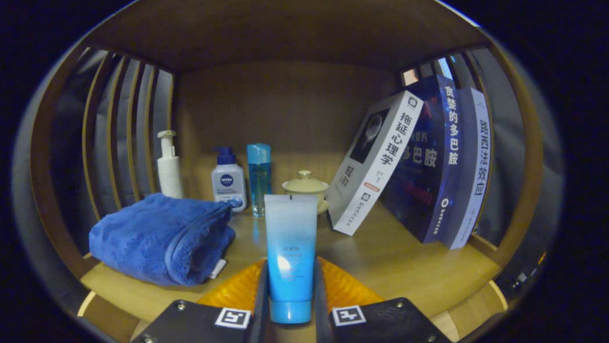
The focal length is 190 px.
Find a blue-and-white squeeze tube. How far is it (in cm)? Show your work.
Position in the image: (290, 250)
Opposite edges: (267, 259), (314, 259)
Span in the image = 314 - 267 = 47 px
Physical span ≈ 3.3 cm
Depth = focal length * physical span / span in the image = 190 * 3.3 / 47 = 13.3 cm
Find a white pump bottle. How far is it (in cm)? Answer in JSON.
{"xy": [169, 170], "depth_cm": 28.4}
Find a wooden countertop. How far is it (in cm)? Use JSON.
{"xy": [409, 268], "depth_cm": 16.7}
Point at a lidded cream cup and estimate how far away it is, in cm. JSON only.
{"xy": [305, 186], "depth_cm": 29.8}
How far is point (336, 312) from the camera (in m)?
0.063
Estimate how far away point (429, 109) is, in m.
0.179
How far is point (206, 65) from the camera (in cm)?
30.3
